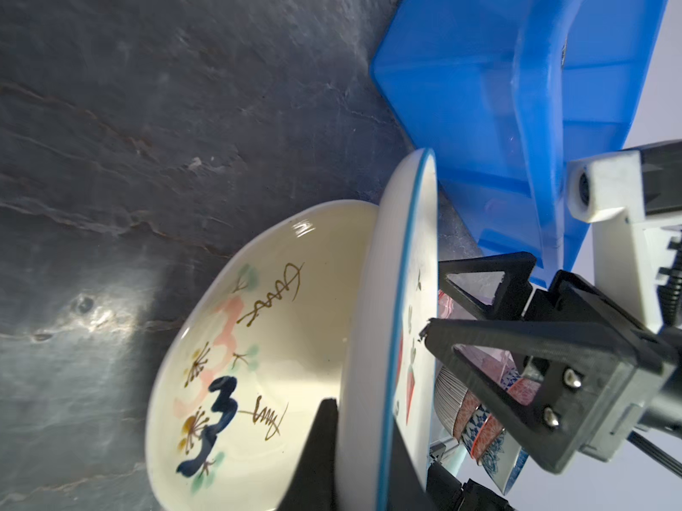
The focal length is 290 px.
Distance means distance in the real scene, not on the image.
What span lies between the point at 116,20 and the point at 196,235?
2.85 inches

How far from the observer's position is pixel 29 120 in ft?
0.29

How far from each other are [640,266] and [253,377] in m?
0.21

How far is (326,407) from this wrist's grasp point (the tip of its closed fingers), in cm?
2.6

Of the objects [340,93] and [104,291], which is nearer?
[104,291]

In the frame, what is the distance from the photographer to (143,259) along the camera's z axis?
119mm

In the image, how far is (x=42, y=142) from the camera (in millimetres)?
90

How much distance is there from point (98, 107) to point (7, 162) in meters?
0.03

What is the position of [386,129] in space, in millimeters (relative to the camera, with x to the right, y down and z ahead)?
(31, -80, 193)

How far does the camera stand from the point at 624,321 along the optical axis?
0.467 feet

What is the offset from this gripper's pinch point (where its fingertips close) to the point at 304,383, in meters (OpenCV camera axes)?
(-0.027, 0.034, 0.110)

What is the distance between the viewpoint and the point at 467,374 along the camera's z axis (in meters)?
0.15

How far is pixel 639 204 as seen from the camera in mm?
136

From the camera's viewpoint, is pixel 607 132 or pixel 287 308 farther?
pixel 607 132

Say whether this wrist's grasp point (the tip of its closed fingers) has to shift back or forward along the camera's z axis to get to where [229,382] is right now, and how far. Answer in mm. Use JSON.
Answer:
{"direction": "forward", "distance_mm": 63}

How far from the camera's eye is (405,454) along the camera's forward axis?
0.07 metres

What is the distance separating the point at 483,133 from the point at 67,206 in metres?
0.18

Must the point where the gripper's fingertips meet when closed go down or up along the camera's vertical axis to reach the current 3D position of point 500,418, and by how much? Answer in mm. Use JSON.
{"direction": "down", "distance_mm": 27}

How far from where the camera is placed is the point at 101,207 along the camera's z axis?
0.10 metres

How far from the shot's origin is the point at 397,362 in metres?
0.06

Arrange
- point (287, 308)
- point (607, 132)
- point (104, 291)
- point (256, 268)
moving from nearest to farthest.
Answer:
point (104, 291)
point (256, 268)
point (287, 308)
point (607, 132)

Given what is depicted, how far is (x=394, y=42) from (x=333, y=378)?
0.21 metres

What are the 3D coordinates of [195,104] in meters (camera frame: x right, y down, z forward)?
(-0.057, -0.056, 0.114)

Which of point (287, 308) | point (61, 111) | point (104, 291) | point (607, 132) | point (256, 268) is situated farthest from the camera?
point (607, 132)

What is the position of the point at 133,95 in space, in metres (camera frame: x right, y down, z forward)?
(-0.072, -0.052, 0.101)

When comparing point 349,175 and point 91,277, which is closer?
point 91,277

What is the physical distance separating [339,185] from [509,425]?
152 millimetres
